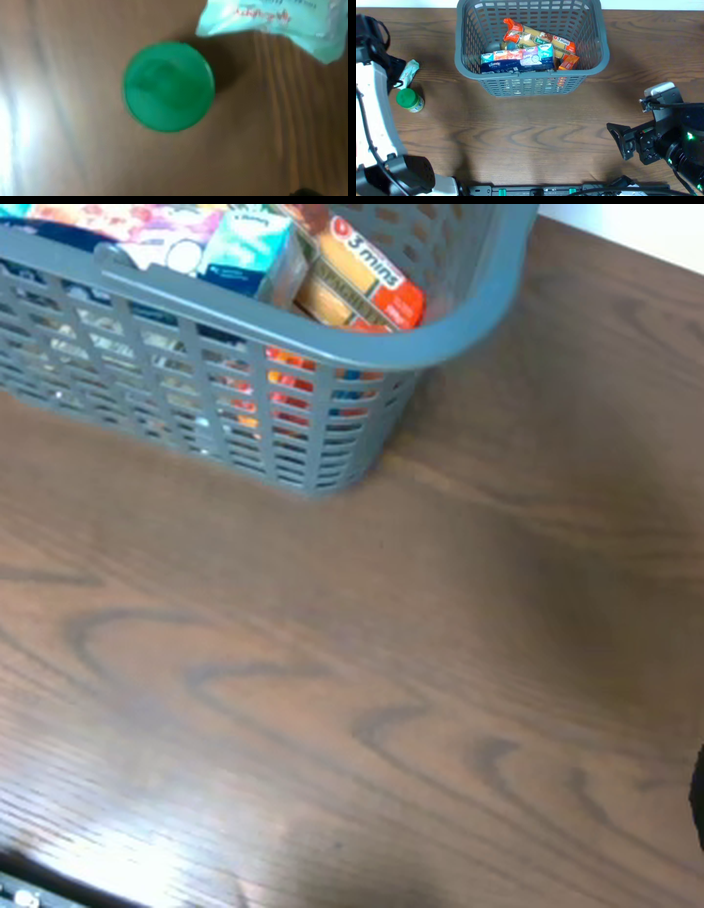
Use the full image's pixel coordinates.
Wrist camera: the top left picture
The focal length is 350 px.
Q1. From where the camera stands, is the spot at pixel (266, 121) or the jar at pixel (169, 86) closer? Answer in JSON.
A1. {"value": "jar at pixel (169, 86)"}

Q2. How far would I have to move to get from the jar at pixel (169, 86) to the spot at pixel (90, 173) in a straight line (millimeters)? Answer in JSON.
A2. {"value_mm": 135}

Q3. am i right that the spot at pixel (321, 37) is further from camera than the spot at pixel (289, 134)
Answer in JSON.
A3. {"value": false}

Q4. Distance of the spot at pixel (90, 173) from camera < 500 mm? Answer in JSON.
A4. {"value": true}

